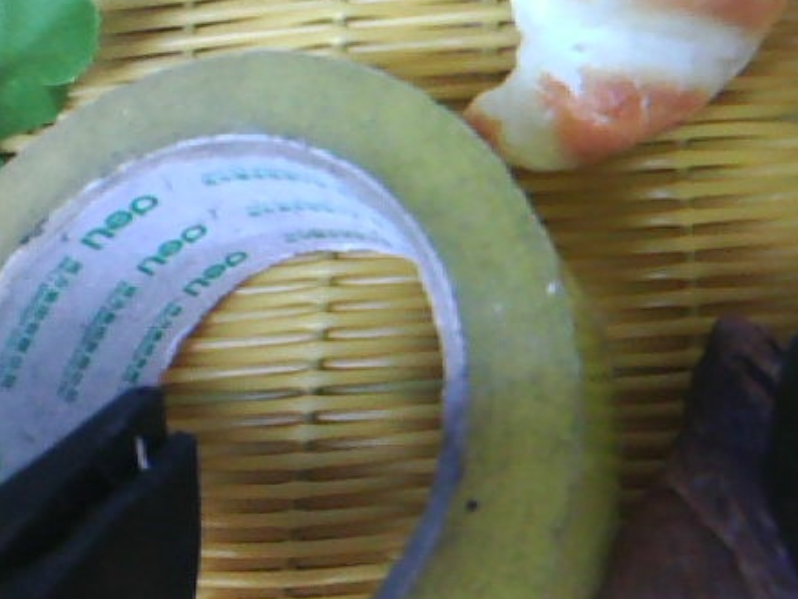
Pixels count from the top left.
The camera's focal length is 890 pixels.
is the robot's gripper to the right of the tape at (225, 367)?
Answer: yes
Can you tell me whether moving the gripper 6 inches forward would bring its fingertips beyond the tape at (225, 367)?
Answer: yes
